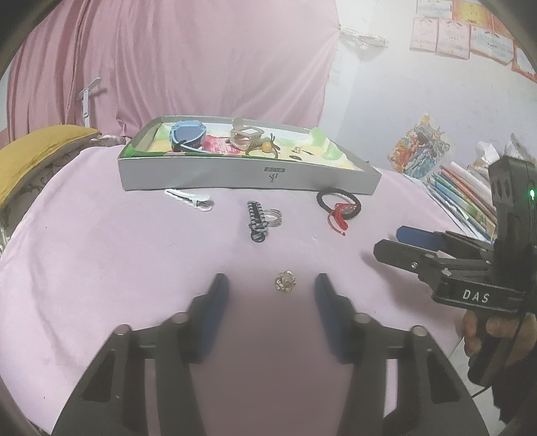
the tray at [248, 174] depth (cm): 21.1
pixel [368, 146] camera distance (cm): 113.2
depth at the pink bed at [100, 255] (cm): 11.5
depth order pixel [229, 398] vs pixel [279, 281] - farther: pixel [279, 281]
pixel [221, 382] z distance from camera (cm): 8.0
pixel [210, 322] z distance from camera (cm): 8.1
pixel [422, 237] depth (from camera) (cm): 17.5
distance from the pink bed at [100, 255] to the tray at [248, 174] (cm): 16.0
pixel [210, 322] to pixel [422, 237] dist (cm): 21.3
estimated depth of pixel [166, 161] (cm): 17.2
